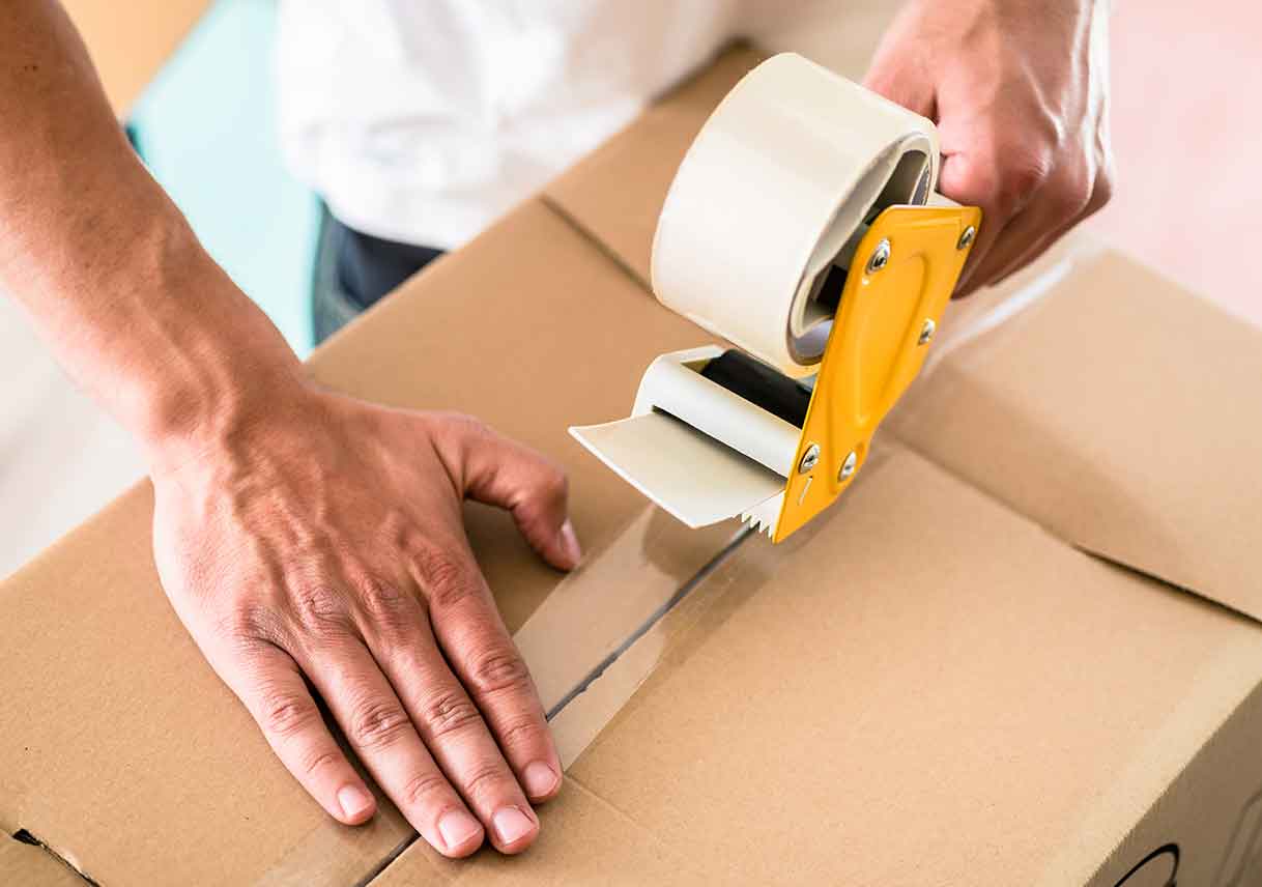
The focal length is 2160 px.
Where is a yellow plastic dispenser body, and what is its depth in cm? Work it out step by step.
Position in the image: (876, 347)
Opposite edges: (777, 541), (939, 208)
Apparent size = √((939 − 777)² + (541 − 208)²) = 370 px
True size ≈ 12.8 cm
Depth = focal length × true size / apparent size = 2160 × 12.8 / 370 = 74.7 cm
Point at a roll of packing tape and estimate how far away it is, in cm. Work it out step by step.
Position in the image: (782, 204)
Opposite edges: (705, 325), (858, 86)
Apparent size = √((858 − 705)² + (325 − 86)²) = 284 px
True size ≈ 9.0 cm
Depth = focal length × true size / apparent size = 2160 × 9.0 / 284 = 68.5 cm
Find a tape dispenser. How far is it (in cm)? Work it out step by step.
Position in the image: (789, 299)
Opposite edges: (710, 522), (861, 87)
Apparent size = √((861 − 710)² + (522 − 87)²) = 460 px
True size ≈ 15.1 cm
Depth = focal length × true size / apparent size = 2160 × 15.1 / 460 = 70.9 cm
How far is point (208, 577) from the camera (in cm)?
72.4
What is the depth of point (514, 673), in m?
0.72
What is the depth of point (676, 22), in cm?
95.2
